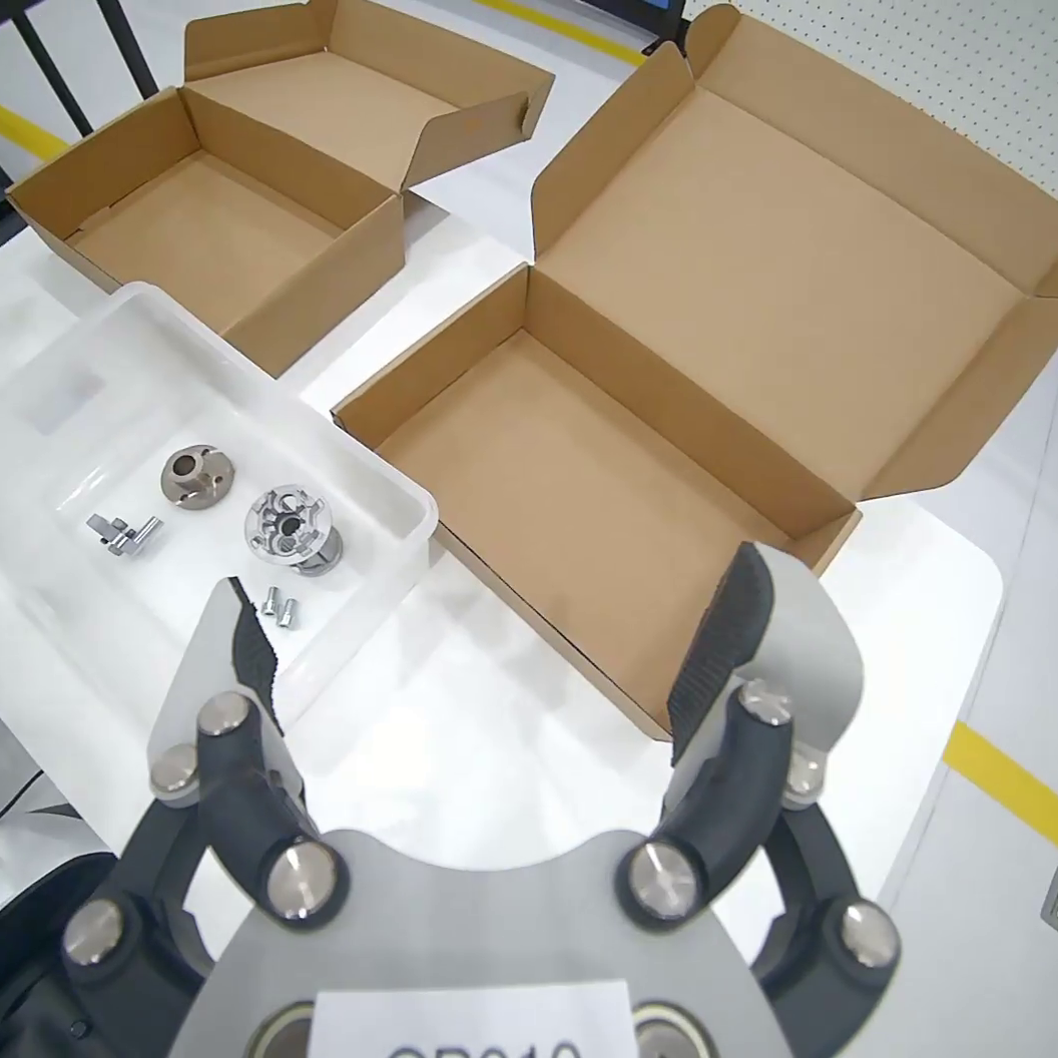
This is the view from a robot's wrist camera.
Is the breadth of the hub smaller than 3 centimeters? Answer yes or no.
no
